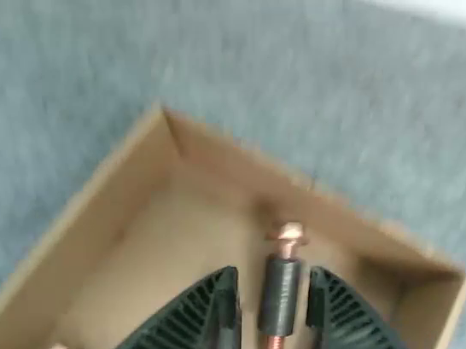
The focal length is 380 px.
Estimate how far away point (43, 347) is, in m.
0.182
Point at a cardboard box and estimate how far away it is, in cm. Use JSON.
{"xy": [115, 213], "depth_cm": 18.0}
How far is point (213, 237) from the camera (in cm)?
20.4
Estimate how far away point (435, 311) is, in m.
0.162
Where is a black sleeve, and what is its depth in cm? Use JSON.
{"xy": [280, 294], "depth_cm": 18.0}
